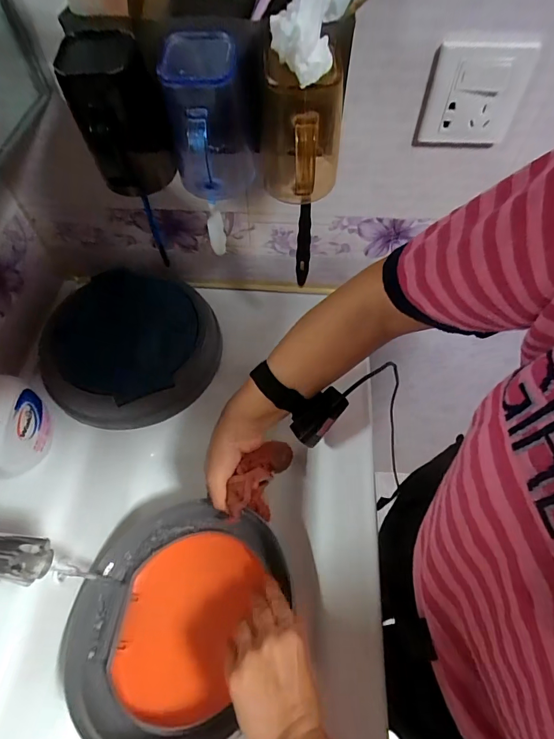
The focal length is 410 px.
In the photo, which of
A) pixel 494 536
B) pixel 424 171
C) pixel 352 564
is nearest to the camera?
pixel 494 536

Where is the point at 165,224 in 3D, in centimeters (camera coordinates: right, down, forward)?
(-15.2, -19.7, 56.2)

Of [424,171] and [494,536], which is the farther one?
[424,171]

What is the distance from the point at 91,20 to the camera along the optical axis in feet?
1.081

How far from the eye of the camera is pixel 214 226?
0.443 m

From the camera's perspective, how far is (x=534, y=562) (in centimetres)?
22.1

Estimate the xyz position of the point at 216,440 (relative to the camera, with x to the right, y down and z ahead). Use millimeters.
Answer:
(-69, 81, 473)

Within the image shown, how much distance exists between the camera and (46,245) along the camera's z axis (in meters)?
0.600

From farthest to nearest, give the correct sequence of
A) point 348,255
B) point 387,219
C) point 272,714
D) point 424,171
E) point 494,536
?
point 348,255
point 387,219
point 424,171
point 272,714
point 494,536

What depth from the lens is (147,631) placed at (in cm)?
45.8

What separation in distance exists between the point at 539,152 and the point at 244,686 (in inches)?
23.03

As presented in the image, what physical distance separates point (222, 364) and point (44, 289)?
330mm

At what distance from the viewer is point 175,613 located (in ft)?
1.526

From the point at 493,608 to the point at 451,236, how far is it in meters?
0.249

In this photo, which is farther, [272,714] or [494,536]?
[272,714]

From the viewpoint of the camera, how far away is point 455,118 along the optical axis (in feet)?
1.378

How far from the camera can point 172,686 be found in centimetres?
41.4

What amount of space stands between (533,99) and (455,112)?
2.76 inches

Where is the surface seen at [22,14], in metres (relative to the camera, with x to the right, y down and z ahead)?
(-0.234, -0.326, 0.379)

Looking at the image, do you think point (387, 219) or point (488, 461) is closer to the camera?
point (488, 461)

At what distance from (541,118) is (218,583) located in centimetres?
60.0

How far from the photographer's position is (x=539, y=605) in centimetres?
21.5

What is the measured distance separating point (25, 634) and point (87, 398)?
0.960 feet
